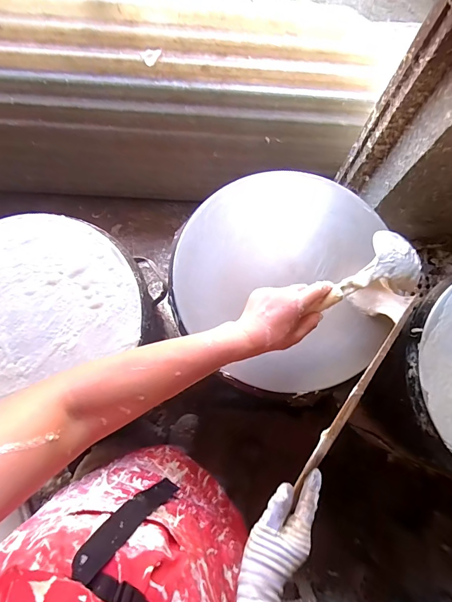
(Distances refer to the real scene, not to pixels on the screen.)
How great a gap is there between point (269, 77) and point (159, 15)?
1.261 feet

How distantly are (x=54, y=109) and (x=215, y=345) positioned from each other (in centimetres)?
117.4

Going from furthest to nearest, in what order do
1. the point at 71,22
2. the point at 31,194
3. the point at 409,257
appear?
1. the point at 31,194
2. the point at 71,22
3. the point at 409,257

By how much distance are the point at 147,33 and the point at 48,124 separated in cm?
46.2

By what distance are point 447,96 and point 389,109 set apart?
5.53 inches

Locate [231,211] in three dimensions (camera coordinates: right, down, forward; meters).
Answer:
(0.009, -0.154, 0.604)

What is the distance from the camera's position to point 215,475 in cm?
117.6

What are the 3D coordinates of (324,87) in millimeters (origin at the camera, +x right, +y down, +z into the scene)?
(307, -667, 1097)

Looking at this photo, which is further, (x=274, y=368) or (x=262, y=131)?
(x=262, y=131)

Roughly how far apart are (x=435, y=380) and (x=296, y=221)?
32.9 centimetres

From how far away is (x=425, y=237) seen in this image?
1.070 meters

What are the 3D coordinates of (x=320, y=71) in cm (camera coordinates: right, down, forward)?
(29.2, -71.4, 109.4)

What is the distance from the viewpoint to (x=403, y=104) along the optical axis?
28.55 inches

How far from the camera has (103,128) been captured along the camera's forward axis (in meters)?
1.183

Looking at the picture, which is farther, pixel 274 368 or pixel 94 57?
pixel 94 57

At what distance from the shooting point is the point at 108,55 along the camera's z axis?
108.8 cm

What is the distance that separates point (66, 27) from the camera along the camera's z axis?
3.425 feet

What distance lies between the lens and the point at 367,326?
0.554m

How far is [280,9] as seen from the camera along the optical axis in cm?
109.2

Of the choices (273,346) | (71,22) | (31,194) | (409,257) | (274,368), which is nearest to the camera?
(273,346)

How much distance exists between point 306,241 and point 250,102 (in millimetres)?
739

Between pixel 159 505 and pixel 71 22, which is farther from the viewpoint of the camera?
pixel 71 22

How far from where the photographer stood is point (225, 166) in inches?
48.29
